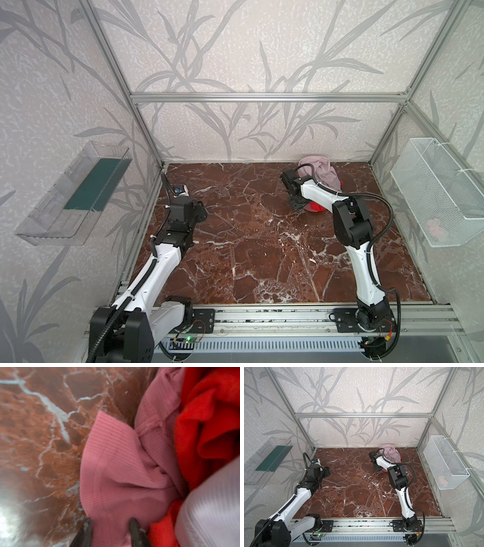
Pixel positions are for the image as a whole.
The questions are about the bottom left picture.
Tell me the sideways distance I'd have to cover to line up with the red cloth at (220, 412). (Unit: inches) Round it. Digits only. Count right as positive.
2

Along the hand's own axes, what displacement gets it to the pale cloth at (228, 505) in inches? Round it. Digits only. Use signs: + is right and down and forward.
2, -2, -1

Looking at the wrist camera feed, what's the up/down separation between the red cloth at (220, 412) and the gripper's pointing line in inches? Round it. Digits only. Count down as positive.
-3

